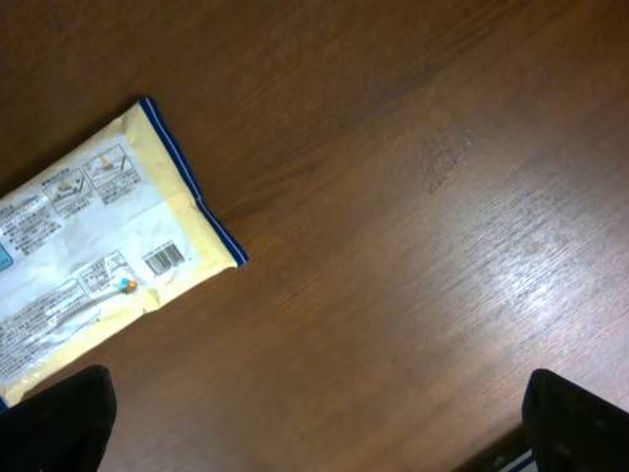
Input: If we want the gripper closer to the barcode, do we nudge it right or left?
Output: Left
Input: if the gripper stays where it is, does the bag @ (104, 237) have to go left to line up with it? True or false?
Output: False
